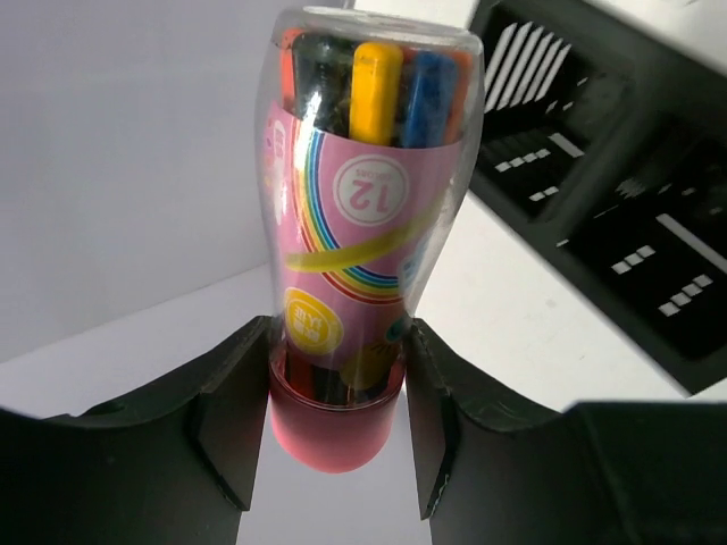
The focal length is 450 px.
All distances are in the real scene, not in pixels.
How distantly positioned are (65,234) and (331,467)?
51.9 centimetres

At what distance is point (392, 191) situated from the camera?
8.5cm

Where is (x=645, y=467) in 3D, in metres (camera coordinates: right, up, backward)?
(0.021, -0.013, -0.031)

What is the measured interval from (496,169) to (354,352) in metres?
0.183

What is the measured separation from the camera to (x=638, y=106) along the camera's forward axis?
0.560 feet

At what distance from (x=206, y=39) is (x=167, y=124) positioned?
0.102 m

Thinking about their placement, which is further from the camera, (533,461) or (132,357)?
(132,357)

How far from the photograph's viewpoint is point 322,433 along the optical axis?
127 mm

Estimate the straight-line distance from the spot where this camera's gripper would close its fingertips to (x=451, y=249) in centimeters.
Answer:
35.3

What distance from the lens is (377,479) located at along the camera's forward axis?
0.627 m

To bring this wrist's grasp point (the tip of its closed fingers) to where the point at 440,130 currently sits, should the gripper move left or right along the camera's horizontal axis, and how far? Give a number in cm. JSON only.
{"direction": "right", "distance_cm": 2.1}

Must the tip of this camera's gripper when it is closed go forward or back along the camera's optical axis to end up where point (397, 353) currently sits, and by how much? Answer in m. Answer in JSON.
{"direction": "back", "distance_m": 0.028}

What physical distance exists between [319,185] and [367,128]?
0.048 ft

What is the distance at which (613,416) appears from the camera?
0.034 metres

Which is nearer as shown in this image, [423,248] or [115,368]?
[423,248]

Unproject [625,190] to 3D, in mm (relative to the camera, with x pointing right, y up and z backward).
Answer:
(132, 42, -215)

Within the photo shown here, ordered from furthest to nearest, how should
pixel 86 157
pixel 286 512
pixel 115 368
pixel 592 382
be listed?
pixel 115 368, pixel 286 512, pixel 86 157, pixel 592 382

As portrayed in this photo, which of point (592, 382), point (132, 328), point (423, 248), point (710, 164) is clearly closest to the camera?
point (423, 248)

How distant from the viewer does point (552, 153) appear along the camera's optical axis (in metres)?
0.282

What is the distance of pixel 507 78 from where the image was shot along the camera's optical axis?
0.833 feet

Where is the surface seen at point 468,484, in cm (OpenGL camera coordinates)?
(1.6, -3.0, -6.3)

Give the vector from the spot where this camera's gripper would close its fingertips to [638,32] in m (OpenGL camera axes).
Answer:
(0.111, 0.107, -0.014)

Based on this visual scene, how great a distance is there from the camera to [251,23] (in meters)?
0.459

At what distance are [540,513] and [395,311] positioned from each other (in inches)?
2.55

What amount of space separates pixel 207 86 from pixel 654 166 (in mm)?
437

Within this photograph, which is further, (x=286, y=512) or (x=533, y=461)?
(x=286, y=512)

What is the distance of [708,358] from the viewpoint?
18.3 cm
